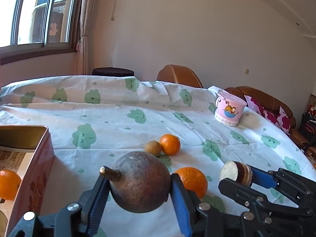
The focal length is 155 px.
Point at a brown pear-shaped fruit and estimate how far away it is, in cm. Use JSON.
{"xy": [140, 183], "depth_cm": 9.6}
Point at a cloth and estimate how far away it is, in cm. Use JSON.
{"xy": [118, 122], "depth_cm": 32.6}
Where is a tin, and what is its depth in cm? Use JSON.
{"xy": [39, 167], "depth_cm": 14.4}
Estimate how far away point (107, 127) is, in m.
0.29
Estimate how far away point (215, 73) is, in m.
2.25
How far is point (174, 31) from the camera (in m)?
1.98
